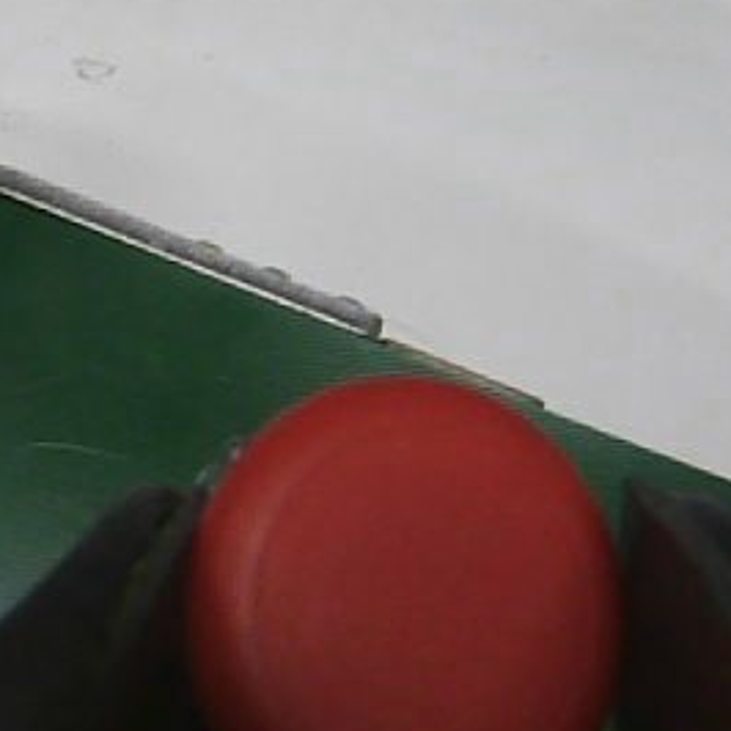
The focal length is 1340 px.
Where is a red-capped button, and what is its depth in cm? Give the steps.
Position in the image: (402, 592)
Opposite edges: (190, 616), (619, 616)
Size in pixels = 619 - 190 = 429 px
True size ≈ 3.6 cm
Distance from the camera = focal length × true size / size in pixels = 1340 × 3.6 / 429 = 11.2 cm
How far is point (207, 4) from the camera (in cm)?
34.2
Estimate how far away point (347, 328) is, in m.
0.242
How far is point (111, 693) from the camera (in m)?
0.088
